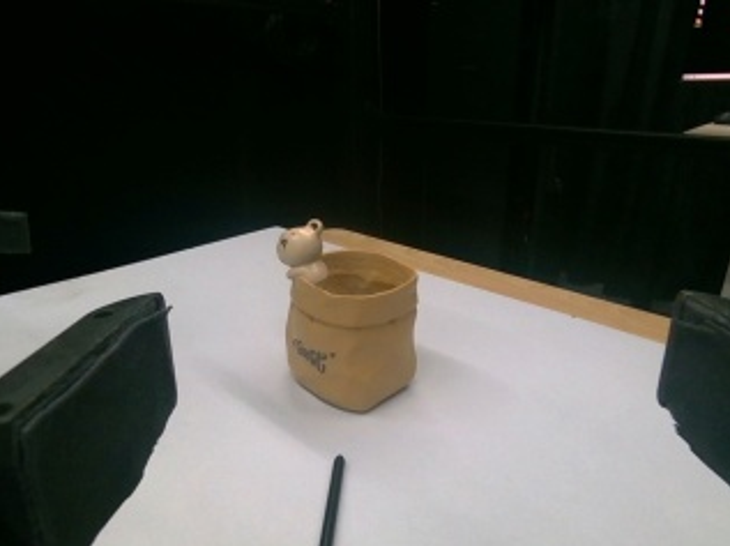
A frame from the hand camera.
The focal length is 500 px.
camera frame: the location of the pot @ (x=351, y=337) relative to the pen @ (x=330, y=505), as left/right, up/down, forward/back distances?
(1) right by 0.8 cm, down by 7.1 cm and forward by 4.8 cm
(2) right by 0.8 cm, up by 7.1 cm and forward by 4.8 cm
(2) right by 0.8 cm, up by 7.1 cm and forward by 4.8 cm
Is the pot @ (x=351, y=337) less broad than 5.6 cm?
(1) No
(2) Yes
(1) No
